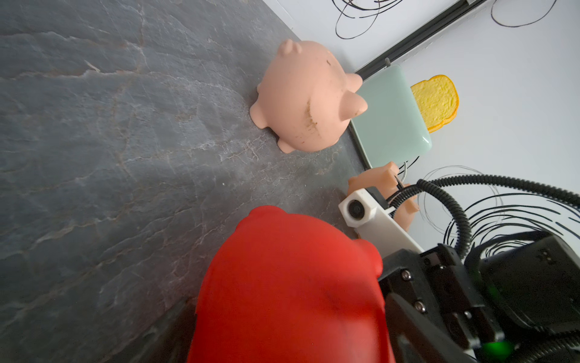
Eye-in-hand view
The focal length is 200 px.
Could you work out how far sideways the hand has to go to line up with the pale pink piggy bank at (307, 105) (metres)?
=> right by 0.019 metres
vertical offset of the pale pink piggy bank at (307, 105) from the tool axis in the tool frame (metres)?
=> up by 0.062 metres
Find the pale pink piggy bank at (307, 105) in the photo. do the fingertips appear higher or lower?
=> lower
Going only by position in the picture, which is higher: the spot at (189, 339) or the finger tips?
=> the finger tips
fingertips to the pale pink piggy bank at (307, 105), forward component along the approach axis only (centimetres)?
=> 15.3 centimetres
